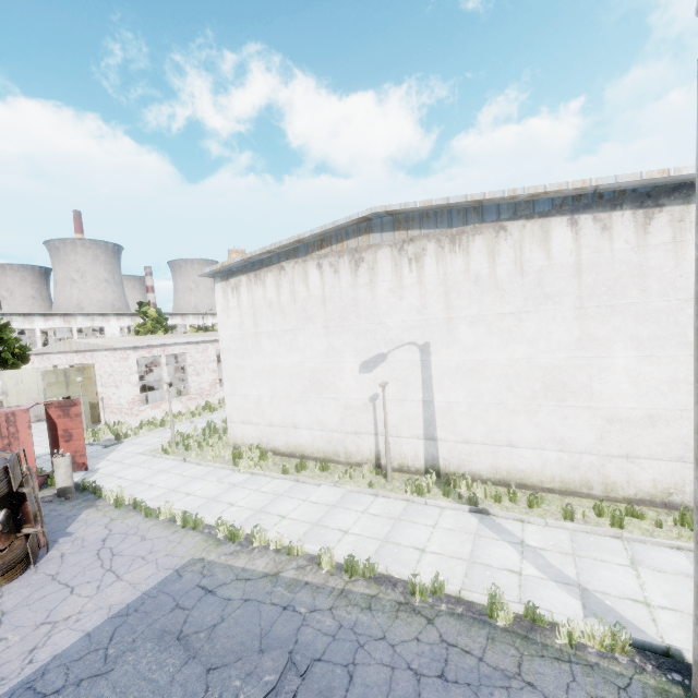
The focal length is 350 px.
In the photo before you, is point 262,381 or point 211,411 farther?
point 211,411

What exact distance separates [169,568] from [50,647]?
220 centimetres

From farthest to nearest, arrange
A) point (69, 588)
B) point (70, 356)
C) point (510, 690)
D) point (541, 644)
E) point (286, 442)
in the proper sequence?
point (70, 356), point (286, 442), point (69, 588), point (541, 644), point (510, 690)

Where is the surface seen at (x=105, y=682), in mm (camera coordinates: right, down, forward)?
(-3738, 5109, 5352)

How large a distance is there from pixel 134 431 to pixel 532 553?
19.9 meters

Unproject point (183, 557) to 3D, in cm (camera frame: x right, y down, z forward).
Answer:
(-397, 501, 838)

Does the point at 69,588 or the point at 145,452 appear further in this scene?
the point at 145,452

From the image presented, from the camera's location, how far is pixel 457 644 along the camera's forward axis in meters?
5.64

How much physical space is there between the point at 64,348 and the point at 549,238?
96.3ft

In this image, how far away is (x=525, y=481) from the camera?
10391 mm

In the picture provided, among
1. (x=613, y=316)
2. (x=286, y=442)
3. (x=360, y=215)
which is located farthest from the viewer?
(x=286, y=442)

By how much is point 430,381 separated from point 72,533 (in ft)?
37.2

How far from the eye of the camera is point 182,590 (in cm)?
729

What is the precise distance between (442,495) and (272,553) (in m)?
5.12

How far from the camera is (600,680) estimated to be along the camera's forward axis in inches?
194

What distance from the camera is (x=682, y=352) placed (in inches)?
335

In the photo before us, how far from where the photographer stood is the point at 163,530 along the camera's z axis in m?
9.64

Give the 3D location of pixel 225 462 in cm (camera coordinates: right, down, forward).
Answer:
(-513, 472, 1445)

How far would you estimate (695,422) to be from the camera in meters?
4.40

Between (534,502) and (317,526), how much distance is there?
19.1ft

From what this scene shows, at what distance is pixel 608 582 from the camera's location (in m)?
6.66

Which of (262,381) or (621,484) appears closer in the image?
(621,484)

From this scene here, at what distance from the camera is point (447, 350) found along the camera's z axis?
11.1 m
